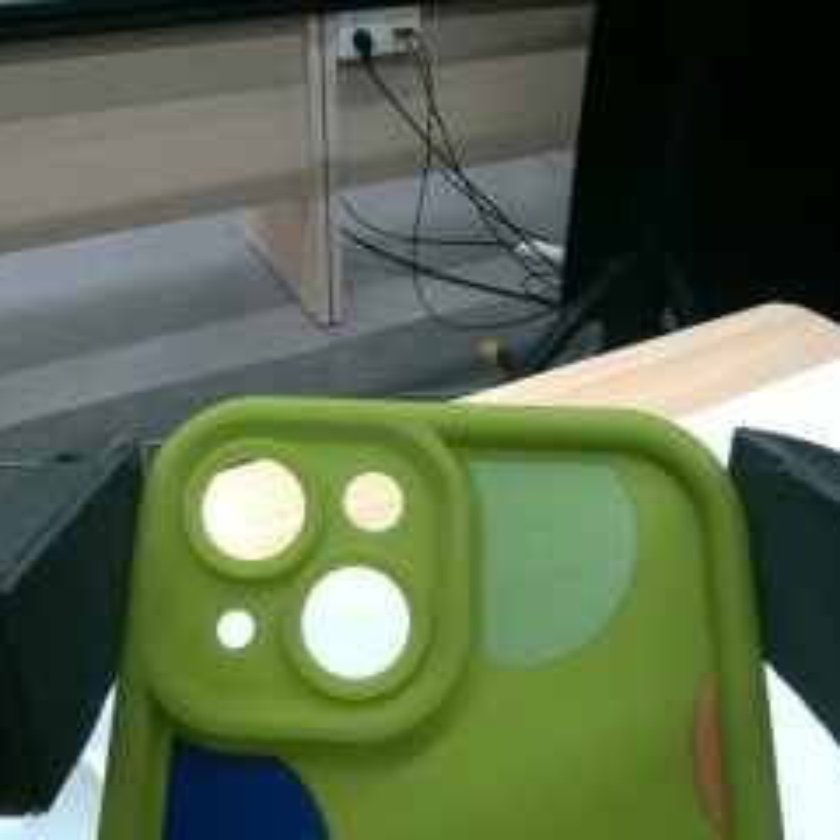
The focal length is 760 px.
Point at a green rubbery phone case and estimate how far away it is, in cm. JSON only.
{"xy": [446, 652], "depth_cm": 8.6}
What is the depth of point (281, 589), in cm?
9.0
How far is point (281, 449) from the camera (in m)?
0.092
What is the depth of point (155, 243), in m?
2.150
